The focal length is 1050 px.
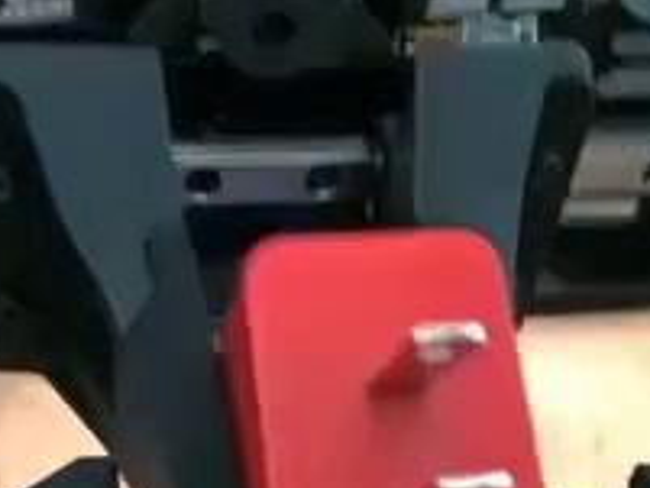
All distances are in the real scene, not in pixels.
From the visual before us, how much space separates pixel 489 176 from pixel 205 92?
0.050 meters

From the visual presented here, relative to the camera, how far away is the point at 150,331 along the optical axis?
0.122 meters

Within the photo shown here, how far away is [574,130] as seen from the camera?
16.0cm

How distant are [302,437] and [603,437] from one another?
18.21 inches

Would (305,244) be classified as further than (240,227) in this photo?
No

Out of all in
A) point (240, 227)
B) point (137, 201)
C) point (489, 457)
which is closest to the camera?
point (489, 457)

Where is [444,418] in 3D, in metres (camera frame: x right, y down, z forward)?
(0.012, 0.017, 0.103)

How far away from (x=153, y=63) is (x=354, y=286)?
54 millimetres

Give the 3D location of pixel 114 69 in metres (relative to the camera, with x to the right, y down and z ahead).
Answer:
(-0.029, -0.023, 0.142)

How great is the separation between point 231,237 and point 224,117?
0.070 ft

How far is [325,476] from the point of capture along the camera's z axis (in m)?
0.099

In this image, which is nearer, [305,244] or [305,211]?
[305,244]

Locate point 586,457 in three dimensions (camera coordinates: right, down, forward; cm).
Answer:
(12.9, 10.6, 51.8)

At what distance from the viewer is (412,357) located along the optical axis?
0.100 metres

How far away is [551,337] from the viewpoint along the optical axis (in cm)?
63.6

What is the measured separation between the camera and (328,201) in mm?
179

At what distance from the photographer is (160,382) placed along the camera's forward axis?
0.384 feet

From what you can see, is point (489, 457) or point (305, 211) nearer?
point (489, 457)

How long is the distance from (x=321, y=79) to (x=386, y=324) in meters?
0.076

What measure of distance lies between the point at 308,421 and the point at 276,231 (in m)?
0.084

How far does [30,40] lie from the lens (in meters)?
0.154

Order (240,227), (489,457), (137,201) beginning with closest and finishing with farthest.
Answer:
(489,457) → (137,201) → (240,227)

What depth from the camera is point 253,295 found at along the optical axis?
0.343ft
